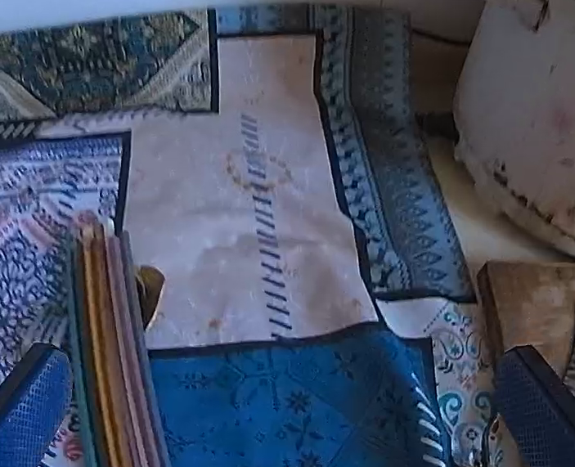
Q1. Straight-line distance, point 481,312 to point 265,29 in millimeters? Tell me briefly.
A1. Straight-line distance, point 481,312 to point 265,29: 296 millimetres.

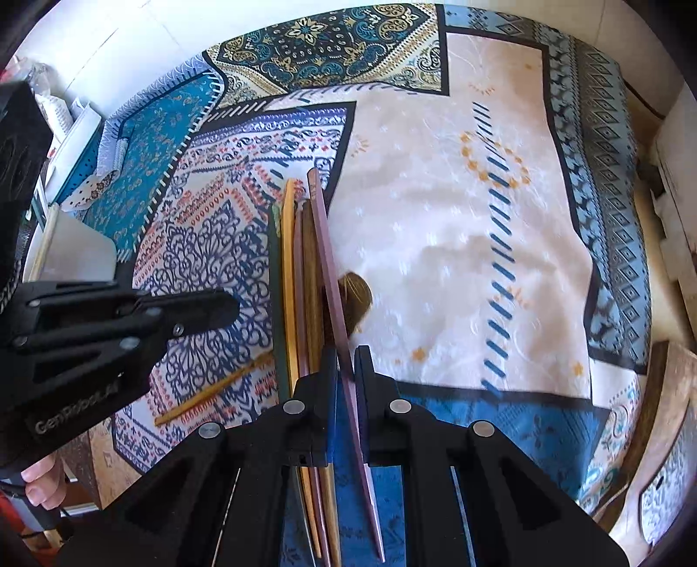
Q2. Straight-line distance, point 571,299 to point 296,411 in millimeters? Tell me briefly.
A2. Straight-line distance, point 571,299 to point 296,411: 147 millimetres.

